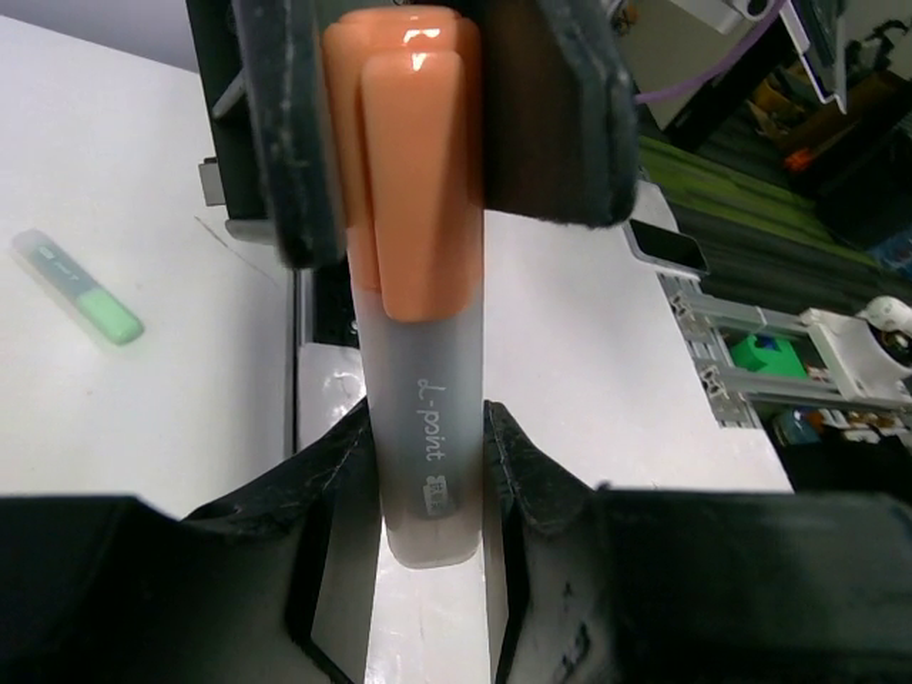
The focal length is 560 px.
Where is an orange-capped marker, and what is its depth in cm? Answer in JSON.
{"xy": [403, 64], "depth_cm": 7.6}
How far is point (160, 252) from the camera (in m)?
0.477
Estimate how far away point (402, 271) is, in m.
0.094
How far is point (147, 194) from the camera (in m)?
0.503
